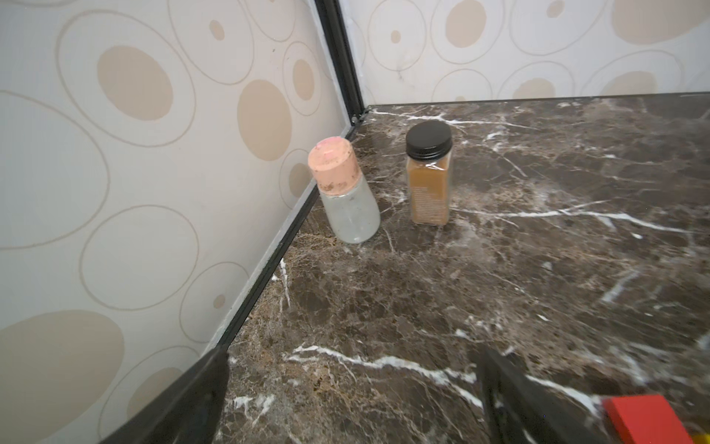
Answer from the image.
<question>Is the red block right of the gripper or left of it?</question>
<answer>Right</answer>
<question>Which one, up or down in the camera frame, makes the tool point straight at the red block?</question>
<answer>Down</answer>
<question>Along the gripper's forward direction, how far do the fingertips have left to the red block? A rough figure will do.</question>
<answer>2cm</answer>
